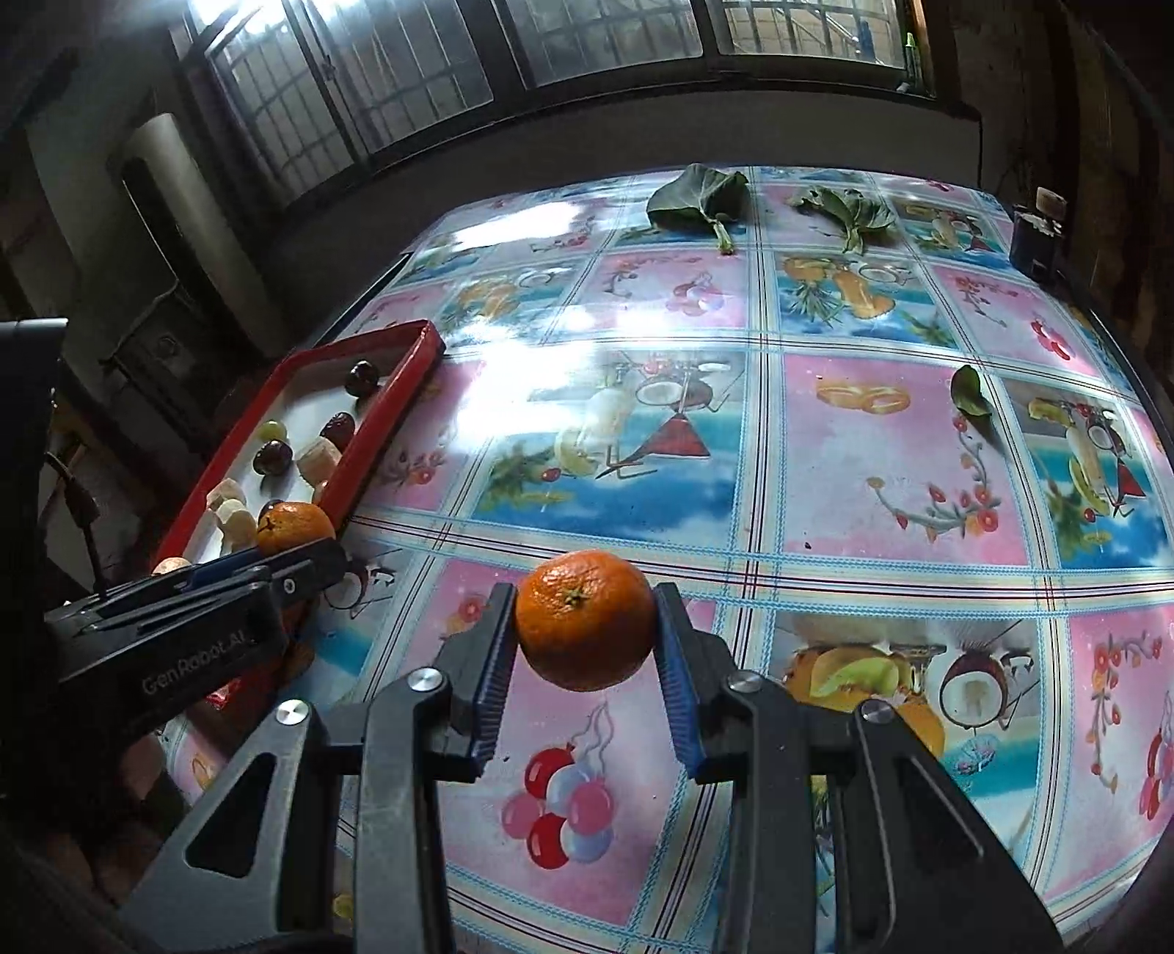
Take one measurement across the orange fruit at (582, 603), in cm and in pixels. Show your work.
Physical span ≈ 3.6 cm
Edge pixels: (574, 552), (598, 689)
Span in the image = √((598 − 574)² + (689 − 552)²) = 139 px
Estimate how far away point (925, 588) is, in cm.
13.6
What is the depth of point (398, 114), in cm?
117.6
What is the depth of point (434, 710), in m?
0.072
